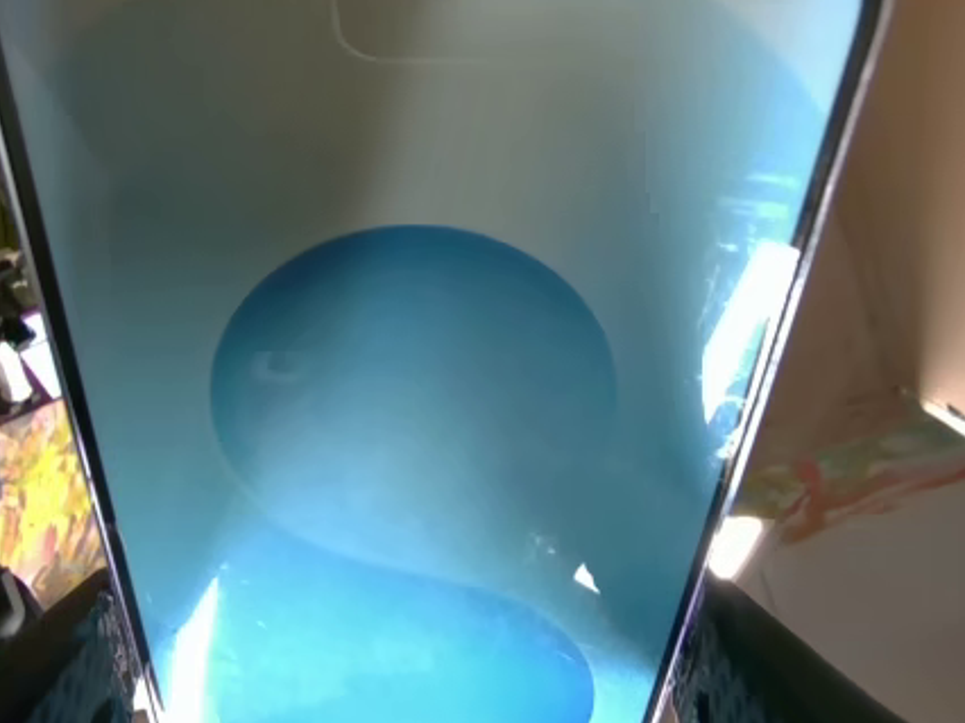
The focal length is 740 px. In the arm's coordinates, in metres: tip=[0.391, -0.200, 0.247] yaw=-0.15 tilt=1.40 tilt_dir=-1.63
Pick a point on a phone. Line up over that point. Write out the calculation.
Phone: pixel (413, 388)
Spot straight below the gripper: (406, 604)
Error right in the picture ≈ 0.016 m
Error up in the picture ≈ 0.015 m
Picture right, in the arm's axes = (cos(yaw), sin(yaw)) = (cos(-0.15), sin(-0.15)) = (0.989, -0.149)
Picture up, in the arm's axes = (-sin(yaw), cos(yaw)) = (0.149, 0.989)
Move = error right × picture right + error up × picture up = 0.016 × (0.989, -0.149) + 0.015 × (0.149, 0.989) = (0.018, 0.012) m
New position = tip + move = (0.391, -0.200) + (0.018, 0.012) = (0.409, -0.188) m
Distance to move = √(0.018² + 0.012²) = 0.022 m
Lined up already (within 0.02 m)? 0.022 ≥ 0.02, so no
